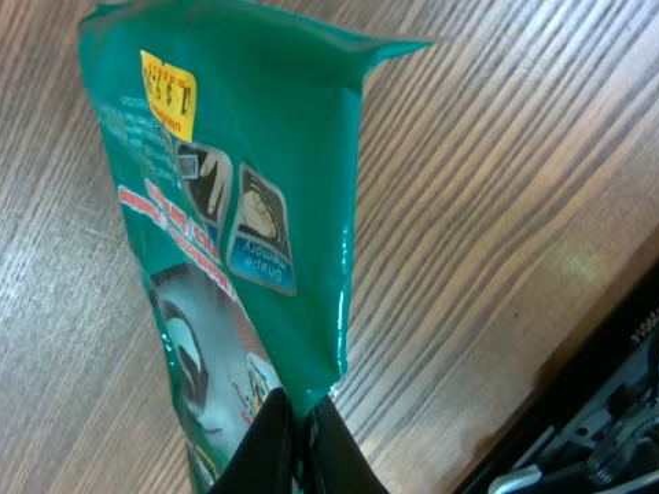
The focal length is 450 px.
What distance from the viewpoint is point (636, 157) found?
0.824 feet

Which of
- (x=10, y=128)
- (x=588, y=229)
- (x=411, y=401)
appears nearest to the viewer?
(x=10, y=128)

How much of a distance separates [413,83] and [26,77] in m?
0.155

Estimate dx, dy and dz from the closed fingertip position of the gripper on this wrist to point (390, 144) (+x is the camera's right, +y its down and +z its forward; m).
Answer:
(0.035, -0.082, 0.113)

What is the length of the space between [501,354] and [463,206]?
4.49 inches

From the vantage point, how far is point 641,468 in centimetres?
31.4

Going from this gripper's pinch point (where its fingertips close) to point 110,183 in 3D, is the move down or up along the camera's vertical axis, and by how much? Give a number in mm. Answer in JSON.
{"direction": "up", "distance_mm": 61}

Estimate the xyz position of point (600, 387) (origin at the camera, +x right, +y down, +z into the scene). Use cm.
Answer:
(16.8, 8.8, 28.7)

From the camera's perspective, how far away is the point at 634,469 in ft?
1.031

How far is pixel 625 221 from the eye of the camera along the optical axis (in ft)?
0.886

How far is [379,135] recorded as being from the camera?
0.669 ft

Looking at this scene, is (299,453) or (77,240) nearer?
(299,453)

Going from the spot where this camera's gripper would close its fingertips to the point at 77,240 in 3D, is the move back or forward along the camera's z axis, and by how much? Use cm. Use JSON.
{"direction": "forward", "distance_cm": 9.1}

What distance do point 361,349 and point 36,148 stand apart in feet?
0.616

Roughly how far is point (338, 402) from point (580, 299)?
0.165 m

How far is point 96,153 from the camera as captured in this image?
0.173m

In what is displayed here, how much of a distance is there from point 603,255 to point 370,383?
0.525 feet

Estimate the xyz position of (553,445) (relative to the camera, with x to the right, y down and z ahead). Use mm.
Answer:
(155, 138, 319)

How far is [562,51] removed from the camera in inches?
8.33

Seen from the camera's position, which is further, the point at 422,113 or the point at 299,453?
the point at 422,113

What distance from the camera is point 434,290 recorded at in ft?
0.827

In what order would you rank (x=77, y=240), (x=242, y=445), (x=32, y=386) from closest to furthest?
1. (x=242, y=445)
2. (x=77, y=240)
3. (x=32, y=386)

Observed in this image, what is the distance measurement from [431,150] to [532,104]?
5.4 centimetres

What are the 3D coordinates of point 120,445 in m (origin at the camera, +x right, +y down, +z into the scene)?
(-0.117, 0.111, 0.239)

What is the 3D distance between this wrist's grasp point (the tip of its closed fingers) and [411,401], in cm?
21.1

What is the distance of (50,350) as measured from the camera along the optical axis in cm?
20.4

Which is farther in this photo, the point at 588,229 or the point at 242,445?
the point at 588,229
